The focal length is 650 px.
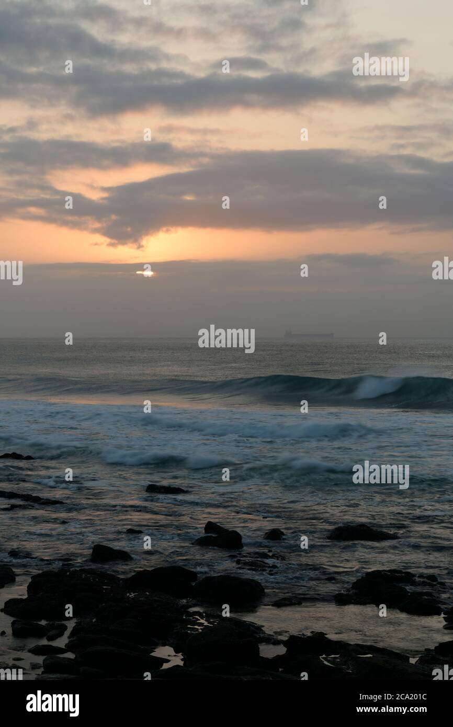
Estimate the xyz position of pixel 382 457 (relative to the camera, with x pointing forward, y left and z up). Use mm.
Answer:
(22828, -5472, -3302)

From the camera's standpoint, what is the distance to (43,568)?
1170 centimetres

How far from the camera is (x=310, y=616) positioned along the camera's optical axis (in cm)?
952

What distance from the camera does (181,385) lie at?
6112cm

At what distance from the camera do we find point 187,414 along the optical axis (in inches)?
1452

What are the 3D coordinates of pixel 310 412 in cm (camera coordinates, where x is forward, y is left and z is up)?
(3731, -483, -281)

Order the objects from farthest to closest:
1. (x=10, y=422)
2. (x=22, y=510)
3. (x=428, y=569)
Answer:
(x=10, y=422) > (x=22, y=510) > (x=428, y=569)

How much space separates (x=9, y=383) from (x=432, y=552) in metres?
60.1

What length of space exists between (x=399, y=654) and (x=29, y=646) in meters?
4.78

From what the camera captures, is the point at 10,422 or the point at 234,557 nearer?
the point at 234,557

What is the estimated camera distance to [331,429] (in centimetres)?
2978

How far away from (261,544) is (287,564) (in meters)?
1.32

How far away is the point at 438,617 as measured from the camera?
31.2ft

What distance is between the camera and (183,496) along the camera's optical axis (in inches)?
698

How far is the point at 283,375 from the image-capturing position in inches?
2393

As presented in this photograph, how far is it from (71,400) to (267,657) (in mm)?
44494

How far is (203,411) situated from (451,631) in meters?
30.2

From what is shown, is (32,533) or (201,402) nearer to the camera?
(32,533)

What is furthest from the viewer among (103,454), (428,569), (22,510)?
(103,454)

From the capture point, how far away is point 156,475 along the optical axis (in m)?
20.8

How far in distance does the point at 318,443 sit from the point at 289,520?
11.4m

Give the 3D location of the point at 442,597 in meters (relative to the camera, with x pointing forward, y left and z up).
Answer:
(10.29, -3.42, -3.70)

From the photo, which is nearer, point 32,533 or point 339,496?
point 32,533
